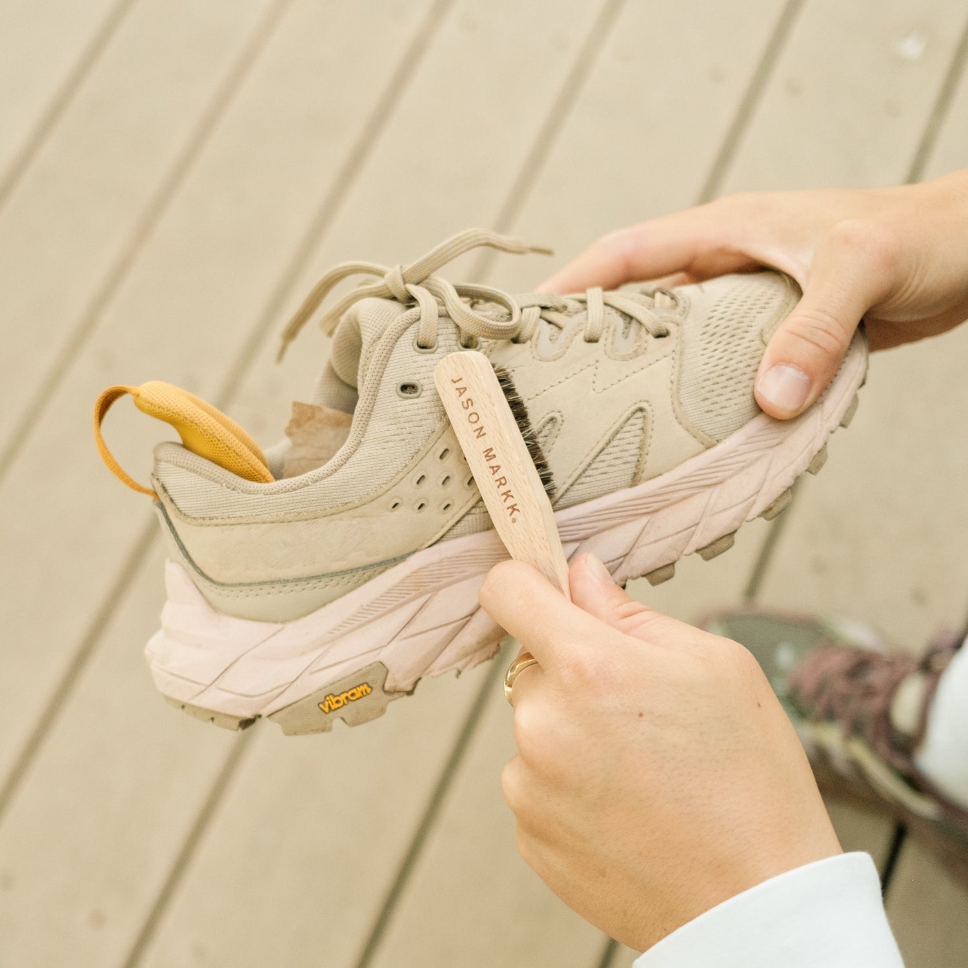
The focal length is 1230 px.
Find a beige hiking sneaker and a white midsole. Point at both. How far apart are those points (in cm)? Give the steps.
Beige hiking sneaker: at (403, 492), depth ≈ 43.3 cm
White midsole: at (456, 571), depth ≈ 44.4 cm
Difference across the image ≈ 3.4 cm
Depth difference = 44.4 − 43.3 = 1.1 cm
Distance = √(difference across the image² + depth difference²) = √(3.4² + 1.1²) = 3.6 cm
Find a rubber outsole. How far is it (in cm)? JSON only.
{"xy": [457, 652], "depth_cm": 44.9}
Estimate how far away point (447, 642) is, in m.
0.448
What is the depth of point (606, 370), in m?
0.451
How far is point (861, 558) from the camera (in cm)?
58.3
